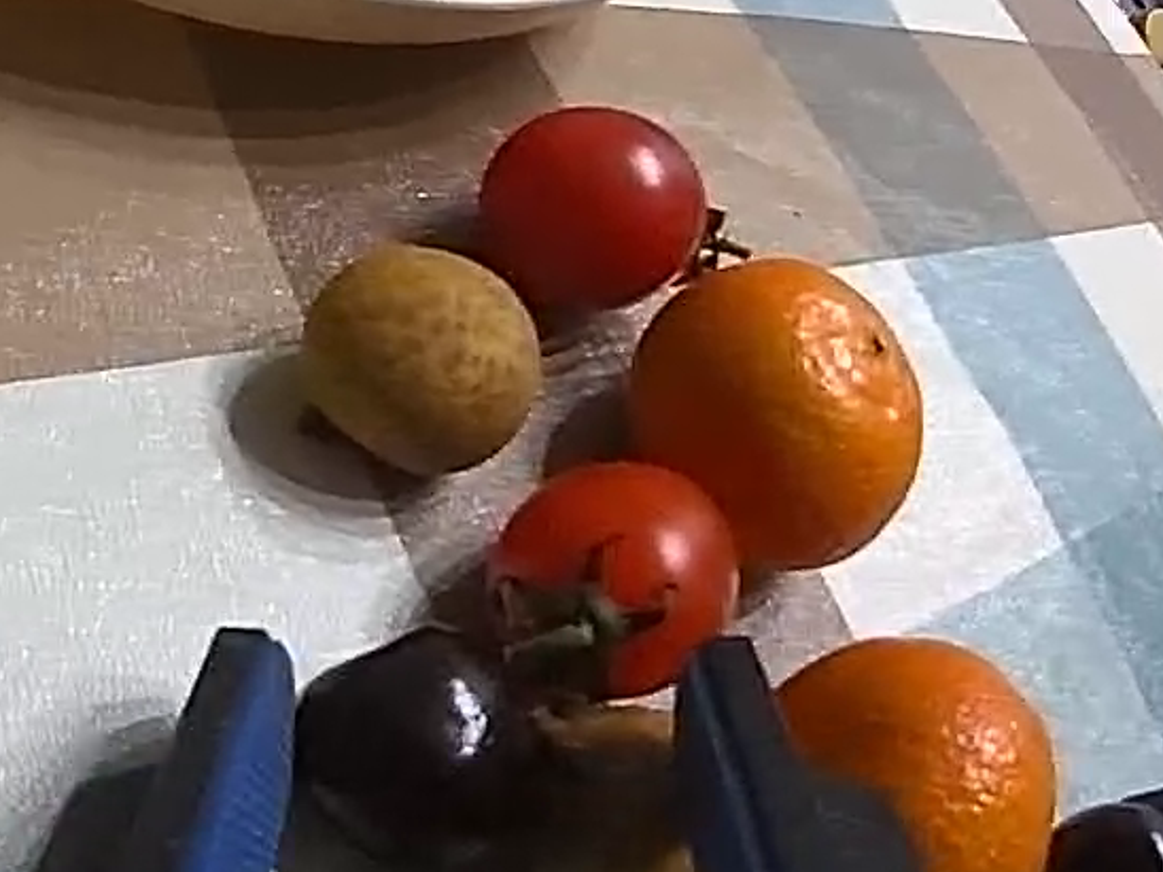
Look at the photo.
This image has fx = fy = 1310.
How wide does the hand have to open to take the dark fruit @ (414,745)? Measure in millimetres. 23 millimetres
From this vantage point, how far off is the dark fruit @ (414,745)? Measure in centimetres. 12.0 centimetres
